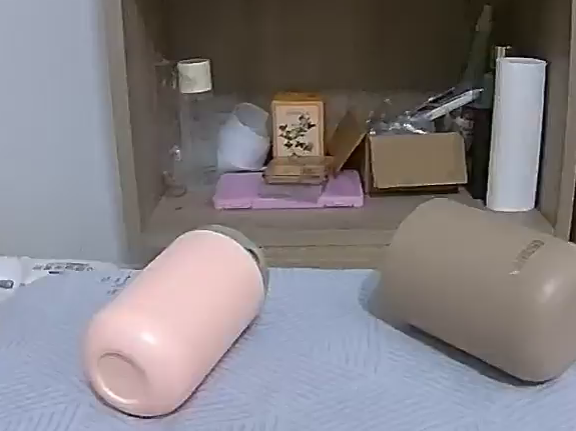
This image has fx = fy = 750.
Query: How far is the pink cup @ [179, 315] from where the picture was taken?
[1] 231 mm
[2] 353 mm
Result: 2
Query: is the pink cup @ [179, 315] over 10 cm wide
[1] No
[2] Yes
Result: 1
